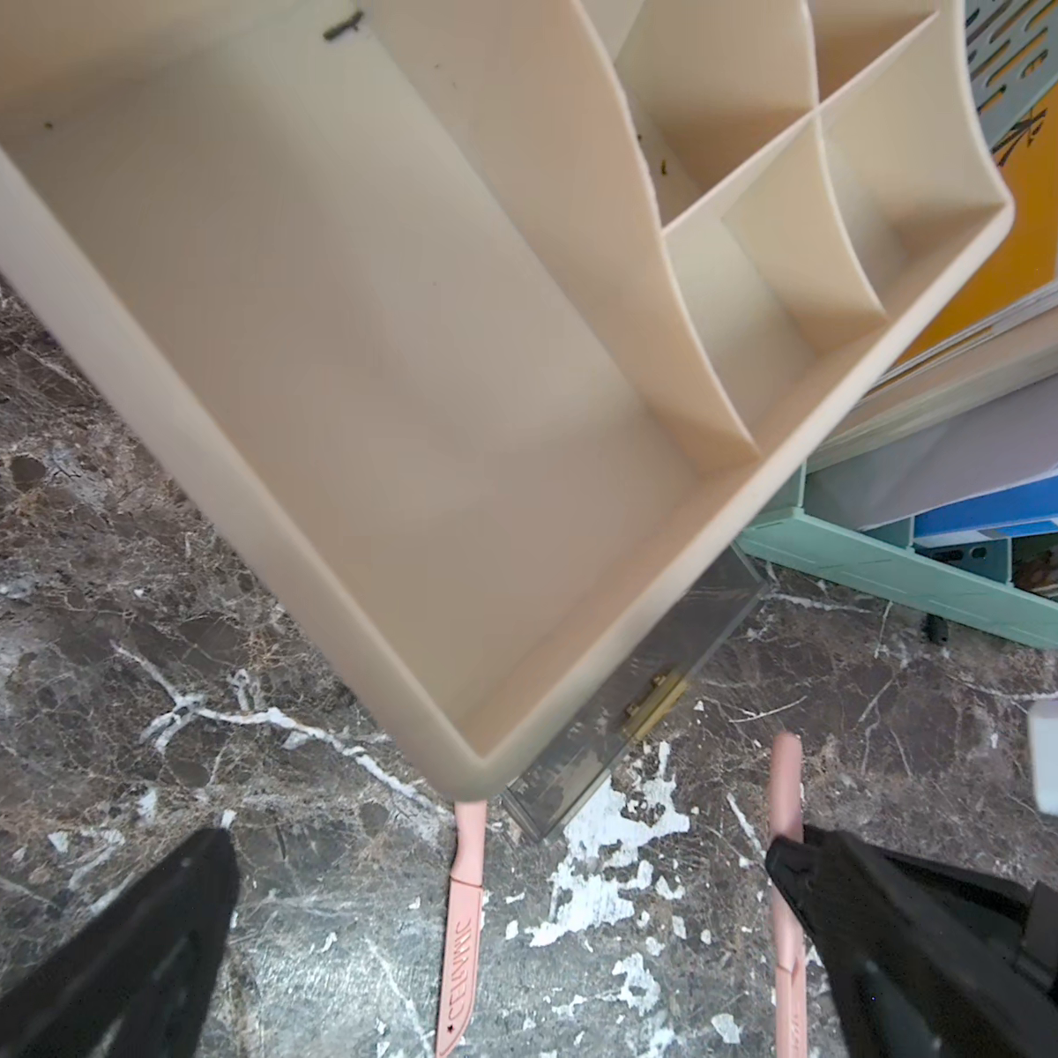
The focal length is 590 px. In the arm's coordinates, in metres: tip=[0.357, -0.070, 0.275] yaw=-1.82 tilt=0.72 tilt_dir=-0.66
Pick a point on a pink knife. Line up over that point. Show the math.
Pink knife: pixel (461, 953)
Where the gripper would land: (369, 703)
Offset right in the picture: about 0.055 m
Offset up in the picture: about -0.128 m
Picture right, in the arm's axes = (cos(yaw), sin(yaw)) = (cos(-1.82), sin(-1.82)) = (-0.247, -0.969)
Picture up, in the arm's axes = (-sin(yaw), cos(yaw)) = (0.969, -0.247)
Move = offset right * picture right + offset up * picture up = 0.055 * (-0.247, -0.969) + (-0.128) * (0.969, -0.247) = (-0.138, -0.022) m
Target = tip + move = (0.357, -0.070) + (-0.138, -0.022) = (0.219, -0.092) m
Length of the move = sqrt((-0.138)^2 + (-0.022)^2) = 0.140 m
Lined up to begin with (within 0.02 m)? 0.140 >= 0.02, so no
